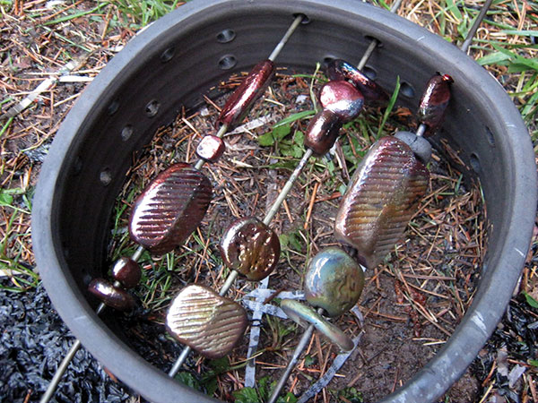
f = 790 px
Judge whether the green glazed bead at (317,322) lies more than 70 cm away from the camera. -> Nope.
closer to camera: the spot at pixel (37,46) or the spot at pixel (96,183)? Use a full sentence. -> Of the spot at pixel (37,46) and the spot at pixel (96,183), the lower depth value goes to the spot at pixel (96,183).
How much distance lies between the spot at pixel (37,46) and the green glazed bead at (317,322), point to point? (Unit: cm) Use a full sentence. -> As the crow flies, the spot at pixel (37,46) to the green glazed bead at (317,322) is 21.4 cm.
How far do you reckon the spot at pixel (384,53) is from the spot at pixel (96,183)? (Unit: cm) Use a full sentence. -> The segment joining the spot at pixel (384,53) and the spot at pixel (96,183) has a length of 13.5 cm.
